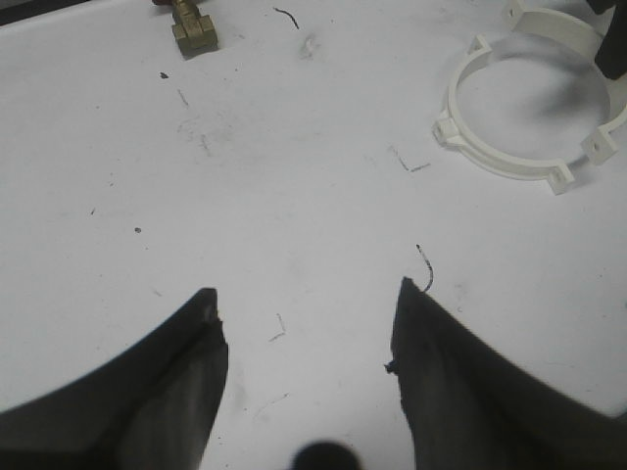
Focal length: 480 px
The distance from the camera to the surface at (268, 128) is 38.9 cm.
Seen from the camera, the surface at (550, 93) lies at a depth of 39.9 cm.
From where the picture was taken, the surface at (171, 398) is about 8.4 cm away.
